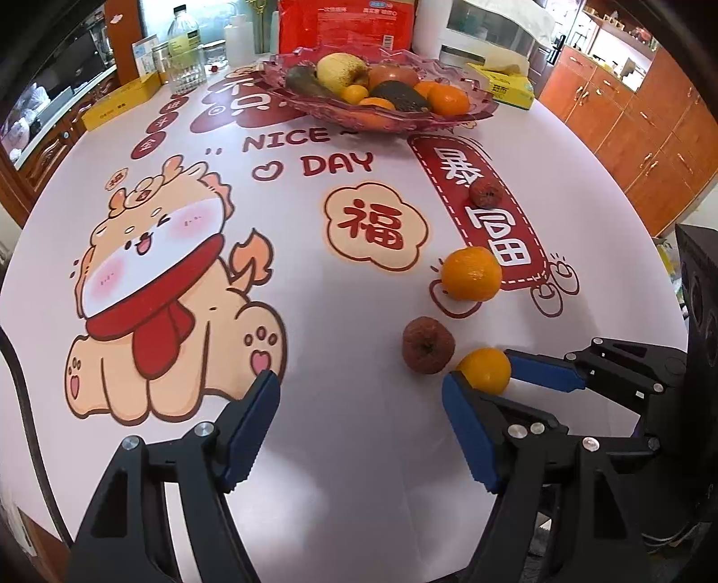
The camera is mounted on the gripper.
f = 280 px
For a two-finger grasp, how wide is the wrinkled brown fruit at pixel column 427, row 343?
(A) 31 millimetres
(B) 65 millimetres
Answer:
A
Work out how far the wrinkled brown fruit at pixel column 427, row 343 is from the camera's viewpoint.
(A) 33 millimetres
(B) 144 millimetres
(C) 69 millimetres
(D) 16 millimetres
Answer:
B
